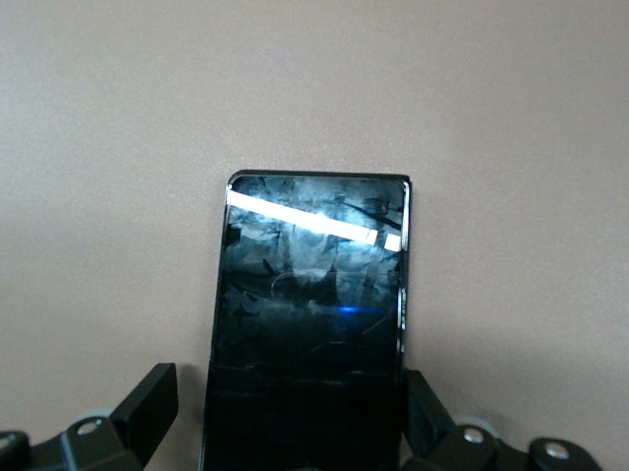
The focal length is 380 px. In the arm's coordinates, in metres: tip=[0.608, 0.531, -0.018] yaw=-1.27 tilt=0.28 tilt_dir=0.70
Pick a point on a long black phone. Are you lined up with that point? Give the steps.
Long black phone: at (309, 324)
Going straight down, the gripper lands at: (291, 375)
Offset right in the picture ≈ 0.012 m
Offset up in the picture ≈ 0.024 m
Picture right, in the arm's axes = (cos(yaw), sin(yaw)) = (cos(-1.27), sin(-1.27)) = (0.296, -0.955)
Picture up, in the arm's axes = (-sin(yaw), cos(yaw)) = (0.955, 0.296)
Move = offset right × picture right + offset up × picture up = 0.012 × (0.296, -0.955) + 0.024 × (0.955, 0.296) = (0.026, -0.004) m
New position = tip + move = (0.608, 0.531) + (0.026, -0.004) = (0.634, 0.527) m
Distance to move = √(0.026² + (-0.004)²) = 0.026 m
Lined up (within 0.02 m)? 0.026 ≥ 0.02, so no
